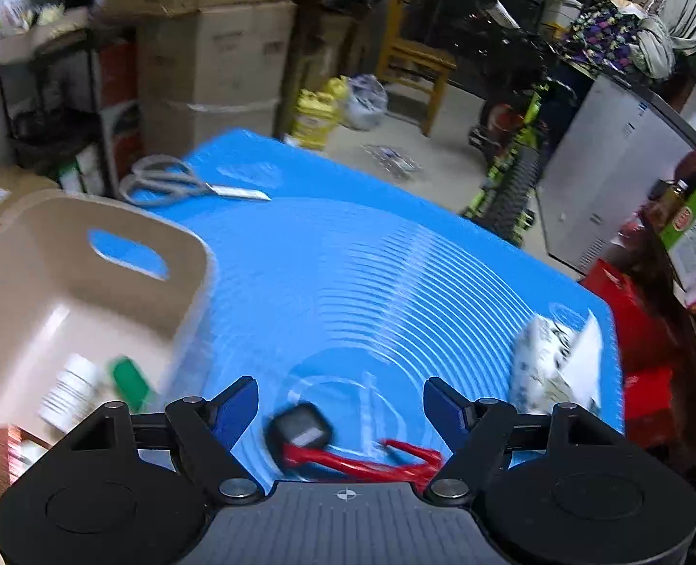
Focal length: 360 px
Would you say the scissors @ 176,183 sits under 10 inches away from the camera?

no

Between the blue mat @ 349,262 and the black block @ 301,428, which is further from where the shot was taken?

blue mat

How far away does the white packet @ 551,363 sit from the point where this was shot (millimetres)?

299

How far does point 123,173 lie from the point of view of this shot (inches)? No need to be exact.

38

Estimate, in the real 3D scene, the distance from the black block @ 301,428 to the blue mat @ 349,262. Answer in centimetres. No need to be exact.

20

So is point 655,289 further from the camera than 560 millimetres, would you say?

yes

